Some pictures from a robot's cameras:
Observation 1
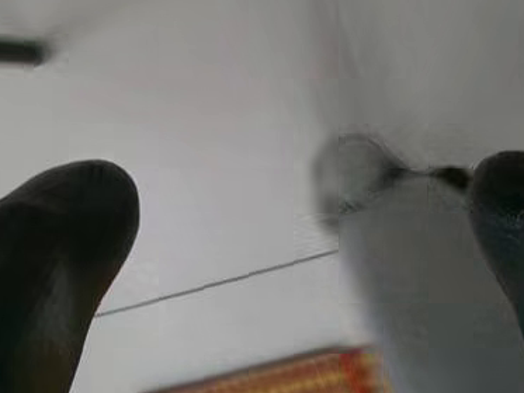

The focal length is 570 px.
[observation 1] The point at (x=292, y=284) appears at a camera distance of 62 centimeters.
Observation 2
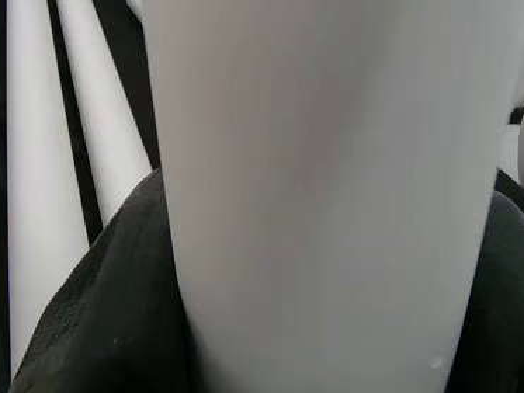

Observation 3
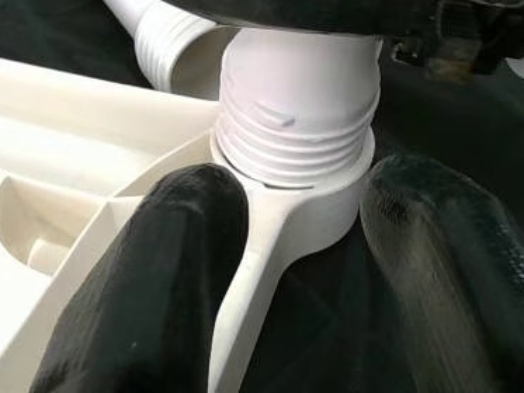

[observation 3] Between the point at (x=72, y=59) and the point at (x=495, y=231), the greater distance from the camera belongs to the point at (x=72, y=59).
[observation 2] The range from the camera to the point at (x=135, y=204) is 7 centimeters.
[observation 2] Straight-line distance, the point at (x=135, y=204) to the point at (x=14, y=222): 20 centimeters.
